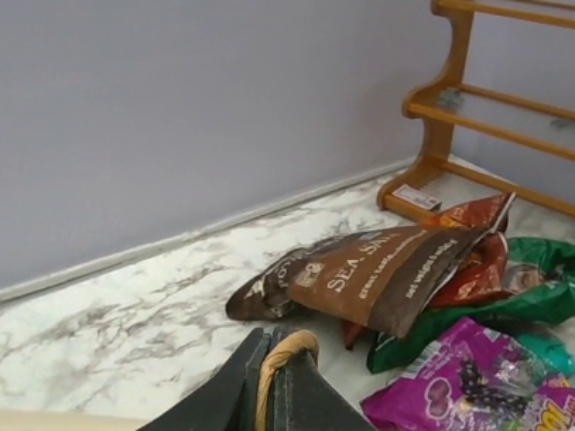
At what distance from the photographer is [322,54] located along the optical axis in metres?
0.827

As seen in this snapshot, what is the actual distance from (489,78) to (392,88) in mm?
171

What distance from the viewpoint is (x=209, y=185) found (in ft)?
2.651

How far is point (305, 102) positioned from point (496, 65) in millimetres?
338

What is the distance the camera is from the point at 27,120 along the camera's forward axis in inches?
25.08

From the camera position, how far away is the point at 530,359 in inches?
19.73

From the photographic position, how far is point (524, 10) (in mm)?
686

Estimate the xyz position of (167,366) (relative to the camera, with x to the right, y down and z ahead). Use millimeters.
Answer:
(-128, 161, 579)

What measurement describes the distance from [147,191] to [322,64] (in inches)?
12.38

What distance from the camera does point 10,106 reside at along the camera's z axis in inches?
24.48

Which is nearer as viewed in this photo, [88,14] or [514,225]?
[88,14]

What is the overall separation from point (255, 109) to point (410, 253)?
356mm

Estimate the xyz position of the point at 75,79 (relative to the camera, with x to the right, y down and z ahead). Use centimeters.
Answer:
(-24.0, -15.2, 64.9)

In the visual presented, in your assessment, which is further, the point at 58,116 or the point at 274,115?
the point at 274,115

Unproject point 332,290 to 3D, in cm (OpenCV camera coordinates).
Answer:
(4.5, 7.4, 54.4)

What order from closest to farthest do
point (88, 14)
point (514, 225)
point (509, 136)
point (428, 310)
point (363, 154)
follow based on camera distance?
point (428, 310)
point (88, 14)
point (509, 136)
point (514, 225)
point (363, 154)

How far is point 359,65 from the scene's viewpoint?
873mm

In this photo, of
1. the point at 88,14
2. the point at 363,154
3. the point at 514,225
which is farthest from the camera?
the point at 363,154

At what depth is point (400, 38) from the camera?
2.948 feet

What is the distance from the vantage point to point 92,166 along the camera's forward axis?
2.297 feet

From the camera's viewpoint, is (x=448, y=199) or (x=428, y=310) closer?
(x=428, y=310)

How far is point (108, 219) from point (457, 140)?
61.1cm

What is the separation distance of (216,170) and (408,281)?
38.5cm
